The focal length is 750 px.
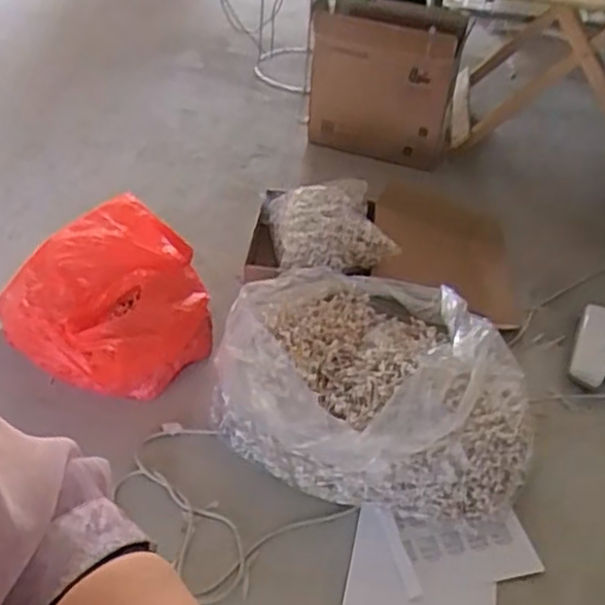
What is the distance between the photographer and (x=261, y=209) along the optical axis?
1.78 meters

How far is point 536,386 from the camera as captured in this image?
141.5 cm

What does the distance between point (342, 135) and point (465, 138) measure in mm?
406

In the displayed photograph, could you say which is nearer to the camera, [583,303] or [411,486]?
[411,486]

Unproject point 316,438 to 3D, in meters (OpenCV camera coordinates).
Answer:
(0.020, 0.201, 1.102)

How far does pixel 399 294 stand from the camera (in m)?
1.42

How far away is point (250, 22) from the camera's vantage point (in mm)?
2452

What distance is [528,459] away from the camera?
118.7 cm

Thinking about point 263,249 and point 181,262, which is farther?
point 263,249

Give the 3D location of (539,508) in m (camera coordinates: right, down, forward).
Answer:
(0.386, 0.336, 1.212)

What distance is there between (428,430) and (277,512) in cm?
28.8

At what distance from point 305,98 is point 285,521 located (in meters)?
1.54

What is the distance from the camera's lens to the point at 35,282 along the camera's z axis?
1.35 m

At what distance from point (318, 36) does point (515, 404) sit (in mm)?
1575

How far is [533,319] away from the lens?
1604 millimetres

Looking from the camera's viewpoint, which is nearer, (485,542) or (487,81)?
(485,542)

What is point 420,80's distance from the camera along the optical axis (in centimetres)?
204.2

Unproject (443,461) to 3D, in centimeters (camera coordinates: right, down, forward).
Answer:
(21.8, 24.5, 115.0)

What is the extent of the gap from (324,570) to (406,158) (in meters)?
1.46

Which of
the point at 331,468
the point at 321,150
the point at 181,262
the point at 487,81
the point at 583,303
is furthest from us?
the point at 487,81

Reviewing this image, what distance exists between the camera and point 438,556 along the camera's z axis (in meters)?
1.14

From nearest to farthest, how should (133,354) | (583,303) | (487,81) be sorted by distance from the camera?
(133,354)
(583,303)
(487,81)

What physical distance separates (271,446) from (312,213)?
23.76 inches
